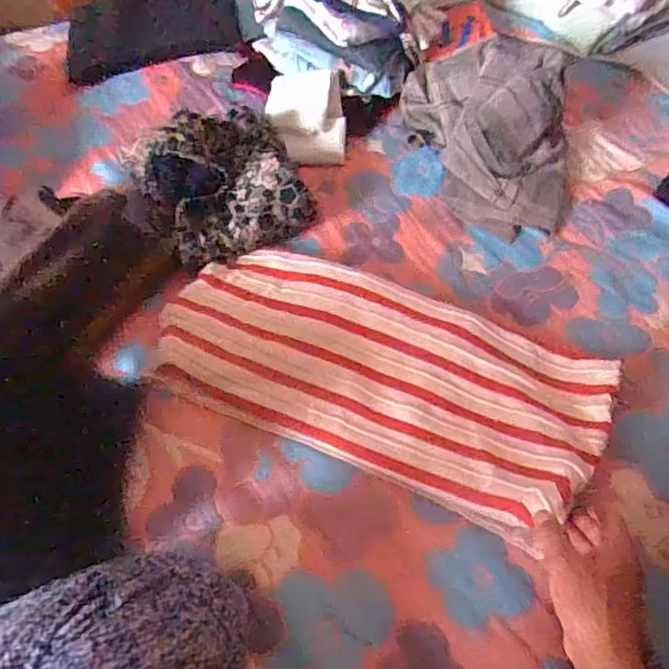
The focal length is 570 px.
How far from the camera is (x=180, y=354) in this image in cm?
62.3

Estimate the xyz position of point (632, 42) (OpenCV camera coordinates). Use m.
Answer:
(0.504, -0.493, 0.957)

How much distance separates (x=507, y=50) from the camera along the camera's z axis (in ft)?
2.564

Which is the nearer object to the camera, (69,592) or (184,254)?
(69,592)

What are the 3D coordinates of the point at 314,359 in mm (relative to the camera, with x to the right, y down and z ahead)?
(-22, 27, 620)

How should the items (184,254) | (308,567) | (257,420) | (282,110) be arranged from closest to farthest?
(308,567) < (257,420) < (184,254) < (282,110)

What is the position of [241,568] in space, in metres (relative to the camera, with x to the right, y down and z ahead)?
(-0.083, 0.209, 0.508)

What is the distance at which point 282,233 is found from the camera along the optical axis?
0.723 metres

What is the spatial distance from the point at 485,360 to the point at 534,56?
43.8 cm

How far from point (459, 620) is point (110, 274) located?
1.650ft

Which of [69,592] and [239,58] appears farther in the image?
[239,58]

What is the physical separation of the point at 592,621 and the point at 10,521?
0.487 metres

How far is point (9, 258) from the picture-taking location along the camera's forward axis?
2.128 ft

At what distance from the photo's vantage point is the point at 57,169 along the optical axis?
822 mm

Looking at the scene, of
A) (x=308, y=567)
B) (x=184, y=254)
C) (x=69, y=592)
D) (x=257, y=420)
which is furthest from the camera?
(x=184, y=254)

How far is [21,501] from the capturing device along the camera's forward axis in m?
0.524

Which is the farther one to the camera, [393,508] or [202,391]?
[202,391]

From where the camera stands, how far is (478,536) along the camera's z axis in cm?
51.9

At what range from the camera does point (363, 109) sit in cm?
86.6

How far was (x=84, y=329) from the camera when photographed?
0.616m

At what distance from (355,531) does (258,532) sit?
0.091 m

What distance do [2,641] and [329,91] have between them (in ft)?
2.474

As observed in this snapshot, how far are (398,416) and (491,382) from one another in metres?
0.107
